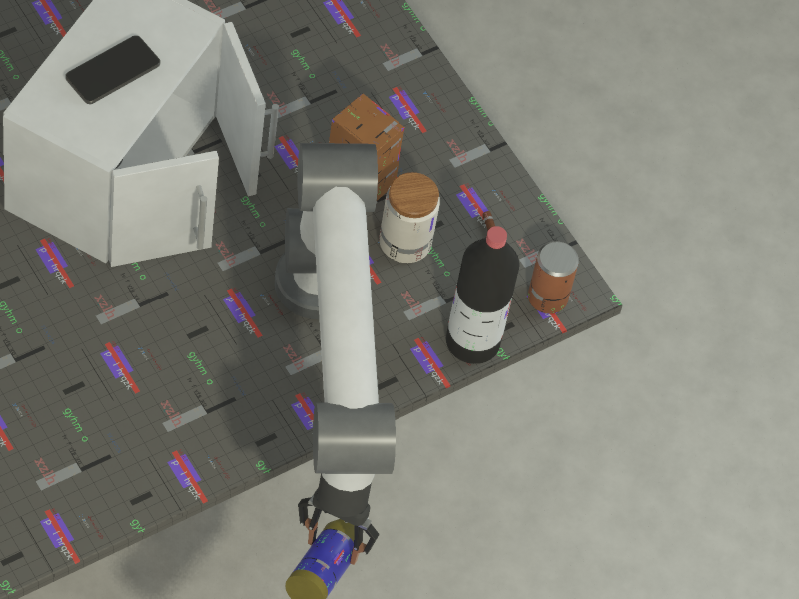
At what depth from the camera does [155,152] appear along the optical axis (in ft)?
16.816

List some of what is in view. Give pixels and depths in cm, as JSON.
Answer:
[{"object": "can", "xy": [553, 277], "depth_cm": 495.2}, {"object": "jar", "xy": [409, 217], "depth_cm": 496.1}]

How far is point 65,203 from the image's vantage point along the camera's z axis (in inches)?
194.49

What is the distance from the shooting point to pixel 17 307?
496.0 centimetres

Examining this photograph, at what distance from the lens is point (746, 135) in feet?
20.218

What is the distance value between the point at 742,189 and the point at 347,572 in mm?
1152

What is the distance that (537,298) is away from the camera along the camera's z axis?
5.019 metres

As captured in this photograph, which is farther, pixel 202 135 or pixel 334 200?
pixel 202 135

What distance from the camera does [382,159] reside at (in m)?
5.026

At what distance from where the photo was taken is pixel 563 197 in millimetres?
6043

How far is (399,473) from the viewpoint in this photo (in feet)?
18.668

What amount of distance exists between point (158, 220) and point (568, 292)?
2.169ft

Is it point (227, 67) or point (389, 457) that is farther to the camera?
point (227, 67)

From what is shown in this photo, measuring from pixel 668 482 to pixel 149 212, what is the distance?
1.294 metres

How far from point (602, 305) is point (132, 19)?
2.888 feet

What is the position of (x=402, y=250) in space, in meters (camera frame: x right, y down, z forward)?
(0.006, -0.079, 5.037)

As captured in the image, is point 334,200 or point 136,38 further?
point 136,38

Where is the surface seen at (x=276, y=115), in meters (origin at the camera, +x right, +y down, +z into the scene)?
(-0.195, -0.291, 4.981)
